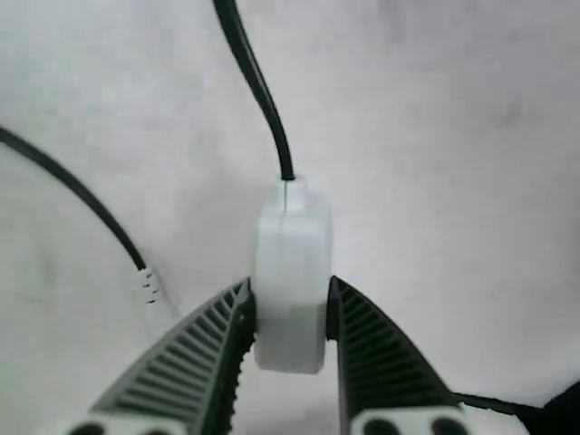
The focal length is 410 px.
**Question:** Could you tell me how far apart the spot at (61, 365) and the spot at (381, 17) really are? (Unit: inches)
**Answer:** It comes to 7.9 inches.

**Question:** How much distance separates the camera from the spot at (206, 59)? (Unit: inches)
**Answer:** Its depth is about 5.4 inches.

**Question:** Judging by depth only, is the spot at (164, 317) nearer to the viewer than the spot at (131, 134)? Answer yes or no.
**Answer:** no

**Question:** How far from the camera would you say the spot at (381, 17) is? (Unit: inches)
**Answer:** Looks like 5.2 inches.

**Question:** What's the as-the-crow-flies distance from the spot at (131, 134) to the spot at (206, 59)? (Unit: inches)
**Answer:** Roughly 1.5 inches in a straight line.

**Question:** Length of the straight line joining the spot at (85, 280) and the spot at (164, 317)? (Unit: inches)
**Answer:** They're about 1.4 inches apart.

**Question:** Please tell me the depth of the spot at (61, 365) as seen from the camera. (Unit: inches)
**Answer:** About 7.6 inches.

